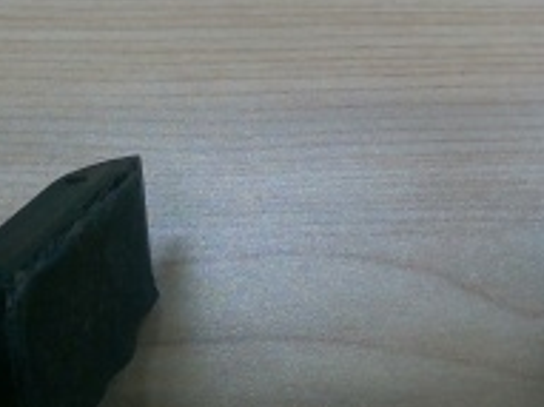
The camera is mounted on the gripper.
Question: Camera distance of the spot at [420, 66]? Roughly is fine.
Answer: 123 mm

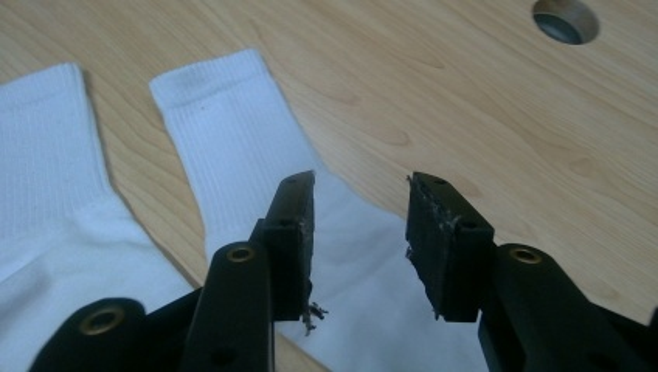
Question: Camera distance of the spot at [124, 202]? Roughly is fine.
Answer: 183 mm

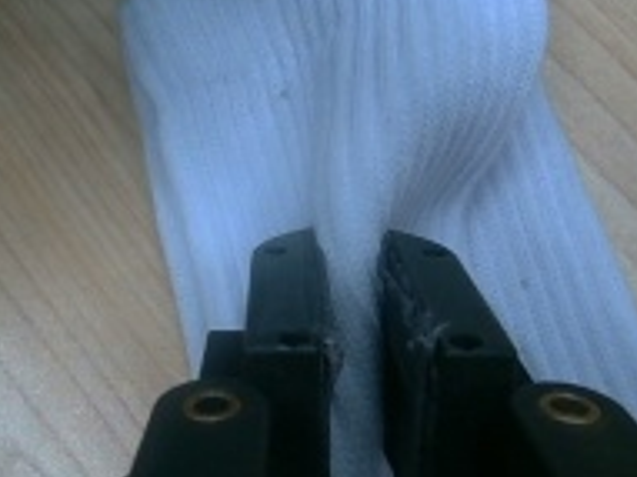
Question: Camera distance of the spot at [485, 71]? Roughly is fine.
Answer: 96 mm

